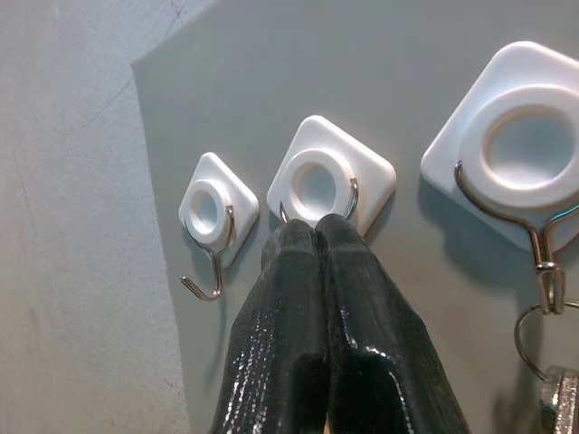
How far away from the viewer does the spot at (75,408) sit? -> about 30.7 cm
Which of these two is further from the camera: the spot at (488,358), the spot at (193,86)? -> the spot at (193,86)
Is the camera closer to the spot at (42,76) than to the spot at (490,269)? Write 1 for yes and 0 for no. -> 0
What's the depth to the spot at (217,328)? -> about 18.4 cm
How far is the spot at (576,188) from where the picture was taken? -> about 8.2 cm
